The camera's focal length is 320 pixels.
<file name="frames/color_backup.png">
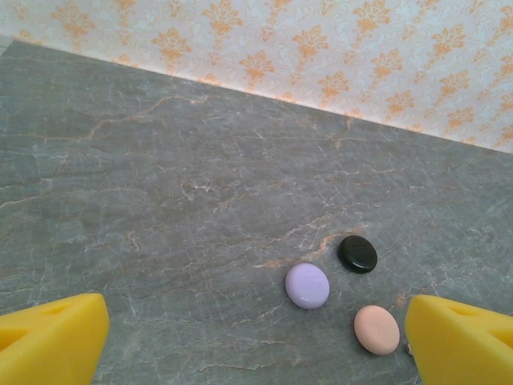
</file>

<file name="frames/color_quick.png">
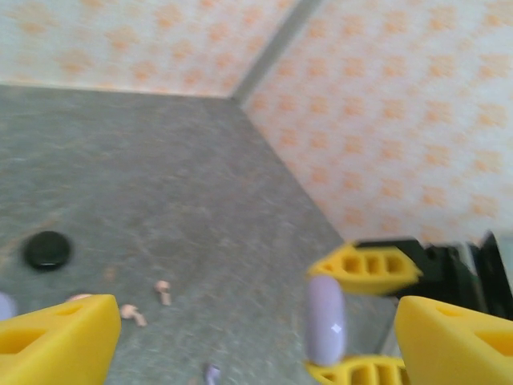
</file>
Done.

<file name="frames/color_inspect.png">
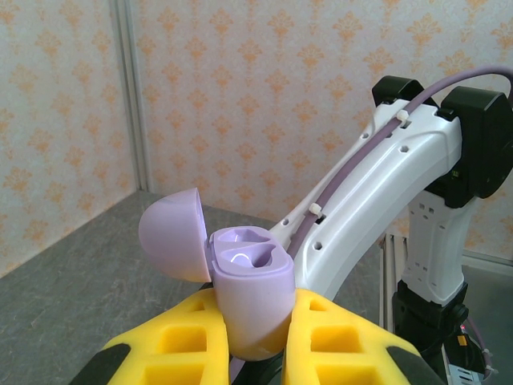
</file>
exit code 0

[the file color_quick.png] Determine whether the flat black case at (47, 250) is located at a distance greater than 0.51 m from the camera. No.
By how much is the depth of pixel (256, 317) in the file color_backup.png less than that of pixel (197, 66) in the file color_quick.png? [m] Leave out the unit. 0.434
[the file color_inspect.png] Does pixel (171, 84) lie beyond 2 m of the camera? No.
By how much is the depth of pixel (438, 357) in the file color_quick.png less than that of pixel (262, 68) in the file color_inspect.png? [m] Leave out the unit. 0.660
